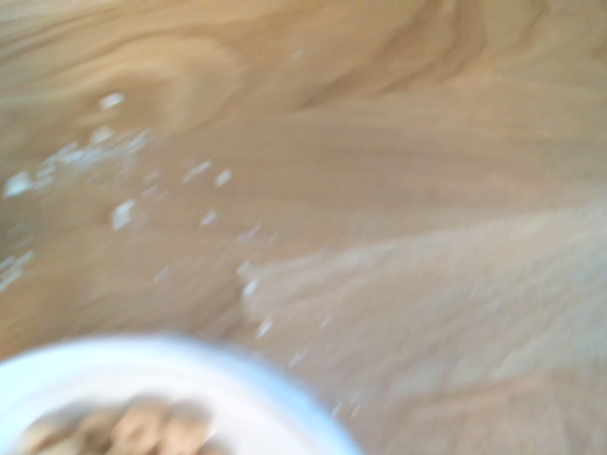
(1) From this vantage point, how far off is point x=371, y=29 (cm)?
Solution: 20 centimeters
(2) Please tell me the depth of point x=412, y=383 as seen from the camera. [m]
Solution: 0.19 meters
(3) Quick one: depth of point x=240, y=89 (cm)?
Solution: 20 centimeters
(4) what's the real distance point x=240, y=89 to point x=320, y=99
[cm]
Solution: 3 centimeters
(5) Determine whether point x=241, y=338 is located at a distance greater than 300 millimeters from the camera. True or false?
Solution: false
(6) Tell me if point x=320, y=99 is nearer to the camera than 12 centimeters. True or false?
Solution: false
